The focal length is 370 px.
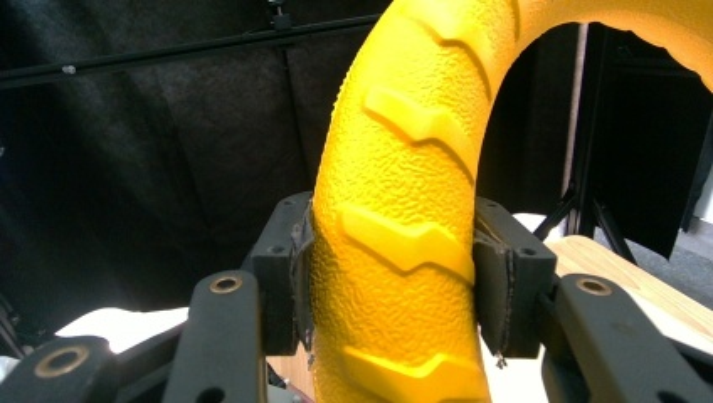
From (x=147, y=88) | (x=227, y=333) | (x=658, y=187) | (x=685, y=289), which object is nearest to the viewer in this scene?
(x=227, y=333)

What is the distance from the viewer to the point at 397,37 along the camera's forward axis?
0.08 metres

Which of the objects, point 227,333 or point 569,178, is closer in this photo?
point 227,333

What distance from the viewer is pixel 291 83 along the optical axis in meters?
1.14

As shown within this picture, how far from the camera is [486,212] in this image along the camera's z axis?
92 mm

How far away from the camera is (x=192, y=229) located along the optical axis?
1212 mm

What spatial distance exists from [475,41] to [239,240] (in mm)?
1276

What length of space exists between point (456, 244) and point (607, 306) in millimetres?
29

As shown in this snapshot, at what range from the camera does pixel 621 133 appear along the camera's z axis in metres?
1.24

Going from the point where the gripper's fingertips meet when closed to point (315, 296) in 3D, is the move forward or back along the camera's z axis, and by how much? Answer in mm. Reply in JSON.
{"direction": "back", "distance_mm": 28}

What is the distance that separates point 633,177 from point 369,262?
1.51m

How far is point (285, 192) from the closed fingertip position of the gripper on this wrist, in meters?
1.18

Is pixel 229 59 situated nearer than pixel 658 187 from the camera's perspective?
Yes

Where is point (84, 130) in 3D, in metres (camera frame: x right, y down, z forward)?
(-0.773, -0.208, 1.036)

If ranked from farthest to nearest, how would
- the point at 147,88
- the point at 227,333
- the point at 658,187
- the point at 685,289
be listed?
the point at 685,289, the point at 658,187, the point at 147,88, the point at 227,333

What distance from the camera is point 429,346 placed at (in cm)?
7.6

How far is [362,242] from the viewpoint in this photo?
7.8cm

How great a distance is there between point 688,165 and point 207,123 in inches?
56.72

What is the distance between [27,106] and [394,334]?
1324 mm

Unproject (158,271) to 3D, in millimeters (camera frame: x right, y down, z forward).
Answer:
(-679, 239, 1259)

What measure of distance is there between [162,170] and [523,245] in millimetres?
1219

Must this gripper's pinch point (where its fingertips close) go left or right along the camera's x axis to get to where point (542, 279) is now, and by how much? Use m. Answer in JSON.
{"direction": "right", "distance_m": 0.029}

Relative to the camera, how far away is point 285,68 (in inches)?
44.11

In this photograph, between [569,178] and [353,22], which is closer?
[353,22]

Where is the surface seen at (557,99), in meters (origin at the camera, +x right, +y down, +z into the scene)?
(0.749, -0.380, 1.340)

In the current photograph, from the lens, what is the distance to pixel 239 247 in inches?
50.35

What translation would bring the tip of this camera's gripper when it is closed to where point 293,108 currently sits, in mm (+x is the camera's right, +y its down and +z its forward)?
(-206, -311, 1058)
